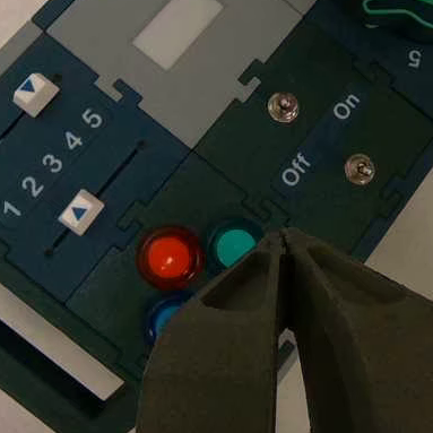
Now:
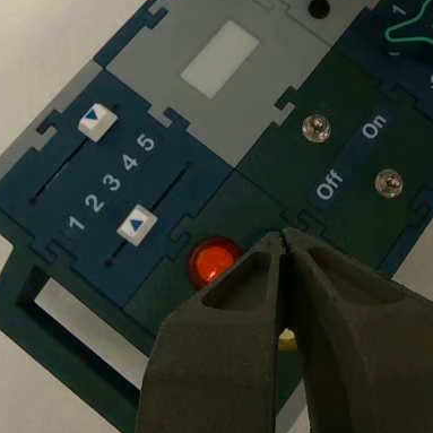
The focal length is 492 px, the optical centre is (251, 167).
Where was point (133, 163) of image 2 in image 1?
[78, 141]
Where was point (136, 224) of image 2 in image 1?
[79, 211]
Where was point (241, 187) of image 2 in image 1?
[198, 170]
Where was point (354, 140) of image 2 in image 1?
[324, 121]
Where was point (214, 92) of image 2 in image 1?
[171, 63]
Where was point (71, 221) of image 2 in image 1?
[6, 206]
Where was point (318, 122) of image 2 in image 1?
[285, 101]
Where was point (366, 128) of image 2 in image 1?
[338, 108]
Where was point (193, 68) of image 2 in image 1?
[148, 34]
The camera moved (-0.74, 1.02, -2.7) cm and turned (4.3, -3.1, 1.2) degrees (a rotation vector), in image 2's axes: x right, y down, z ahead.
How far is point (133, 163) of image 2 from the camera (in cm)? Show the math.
In image 1: (78, 141)
Lens distortion: small
Corrected for the turn = (78, 141) rotated by (-4.3, 3.1, -1.2) degrees = (107, 181)
Disparity in x = 107 - 133 = -26 px
Pixels from centre = 107 - 251 = -144 px
Depth = (focal length × move right - pixels from centre × move ahead) / disparity = (492 × (-0.74) - (-144) × (-2.7)) / (-26) = (-364.08 - 388.8) / (-26) = -752.88 / (-26) = 29.0 cm
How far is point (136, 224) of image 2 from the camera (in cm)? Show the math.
In image 1: (79, 211)
Lens distortion: small
Corrected for the turn = (79, 211) rotated by (-4.3, 3.1, -1.2) degrees = (108, 251)
Disparity in x = 108 - 136 = -28 px
Pixels from centre = 108 - 251 = -143 px
Depth = (focal length × move right - pixels from centre × move ahead) / disparity = (492 × (-0.74) - (-143) × (-2.7)) / (-28) = (-364.08 - 386.1) / (-28) = -750.18 / (-28) = 26.8 cm
